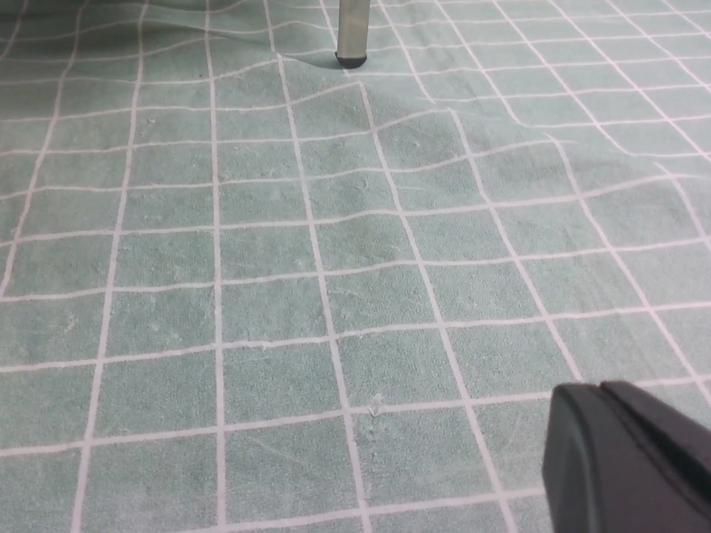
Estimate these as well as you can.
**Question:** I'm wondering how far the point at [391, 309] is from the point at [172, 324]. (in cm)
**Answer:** 9.7

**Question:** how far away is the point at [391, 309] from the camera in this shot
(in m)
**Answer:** 0.302

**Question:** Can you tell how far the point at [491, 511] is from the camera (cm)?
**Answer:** 23.5

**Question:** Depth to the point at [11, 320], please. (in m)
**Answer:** 0.284

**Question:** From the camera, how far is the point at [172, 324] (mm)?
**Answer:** 287

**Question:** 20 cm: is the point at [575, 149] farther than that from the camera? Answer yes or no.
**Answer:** yes

